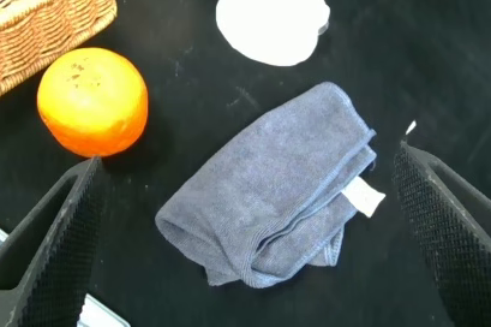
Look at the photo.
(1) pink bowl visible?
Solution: no
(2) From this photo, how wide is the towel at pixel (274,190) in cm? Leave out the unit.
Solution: 12.0
